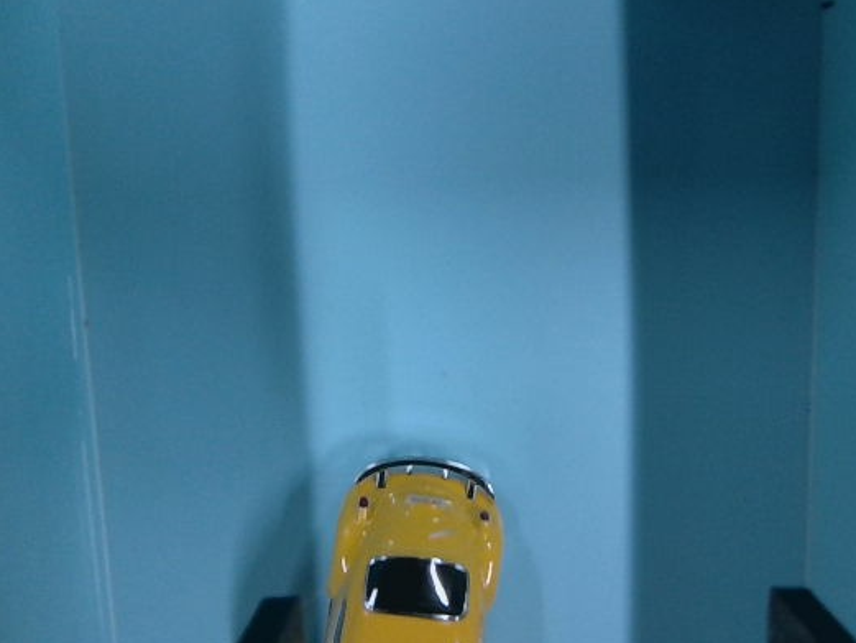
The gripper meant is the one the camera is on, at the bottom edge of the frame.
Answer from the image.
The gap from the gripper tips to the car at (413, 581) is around 0.05 metres.
